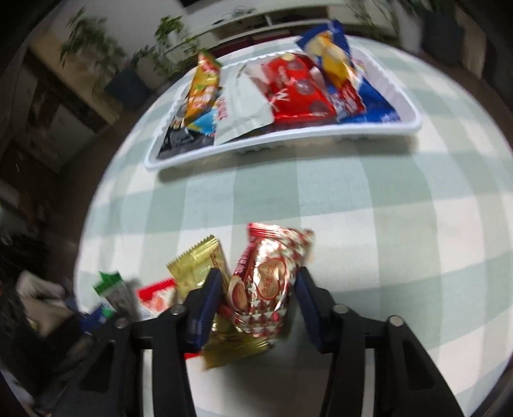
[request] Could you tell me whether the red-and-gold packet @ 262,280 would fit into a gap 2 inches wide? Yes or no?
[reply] yes
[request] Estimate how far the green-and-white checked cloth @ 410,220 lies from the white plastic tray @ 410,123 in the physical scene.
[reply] 3.0 inches
